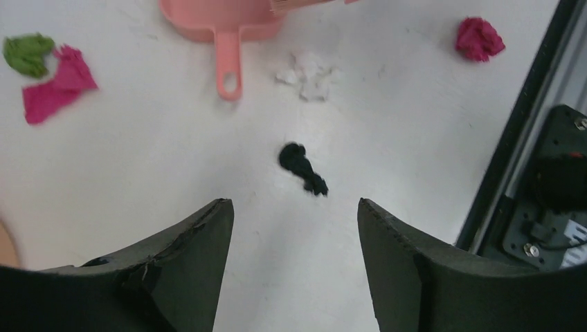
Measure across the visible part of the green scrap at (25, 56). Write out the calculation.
True size ≈ 4.3 cm
Opposite edges: (22, 74), (31, 34)
Size in the image = √((31 − 22)² + (74 − 34)²) = 41 px
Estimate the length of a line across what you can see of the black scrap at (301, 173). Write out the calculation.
True size ≈ 6.6 cm
Opposite edges: (284, 144), (316, 196)
Size in the image = √((316 − 284)² + (196 − 144)²) = 61 px
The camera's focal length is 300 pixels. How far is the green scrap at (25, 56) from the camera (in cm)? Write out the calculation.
Depth = focal length × true size ÷ size in the image = 300 × 4.3 ÷ 41 = 31.5 cm
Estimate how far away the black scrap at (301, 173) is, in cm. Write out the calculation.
Depth = focal length × true size ÷ size in the image = 300 × 6.6 ÷ 61 = 32.5 cm
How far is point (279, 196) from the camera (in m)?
0.332
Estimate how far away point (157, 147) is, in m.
0.322
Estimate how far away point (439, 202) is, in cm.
35.0
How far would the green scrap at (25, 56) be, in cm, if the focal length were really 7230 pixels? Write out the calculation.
Depth = focal length × true size ÷ size in the image = 7230 × 4.3 ÷ 41 = 758.3 cm
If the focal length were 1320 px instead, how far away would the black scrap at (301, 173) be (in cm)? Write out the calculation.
Depth = focal length × true size ÷ size in the image = 1320 × 6.6 ÷ 61 = 142.8 cm
